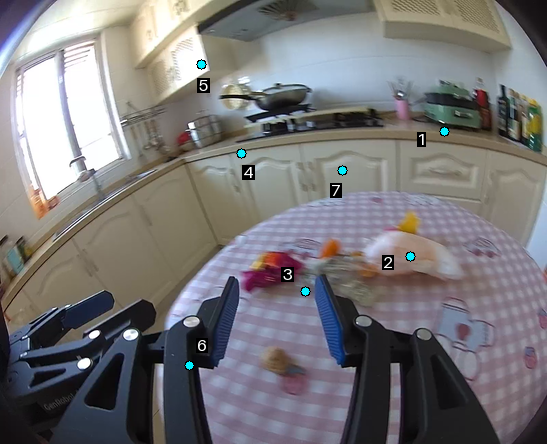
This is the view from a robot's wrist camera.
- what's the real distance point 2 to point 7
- 27.5 inches
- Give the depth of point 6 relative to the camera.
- 2.1 inches
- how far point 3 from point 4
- 35.6 inches
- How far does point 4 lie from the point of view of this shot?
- 39.5 inches
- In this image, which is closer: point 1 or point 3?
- Point 3
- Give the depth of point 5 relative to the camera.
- 40.5 inches
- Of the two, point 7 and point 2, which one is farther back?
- Point 7
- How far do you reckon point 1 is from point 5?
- 56.7 inches
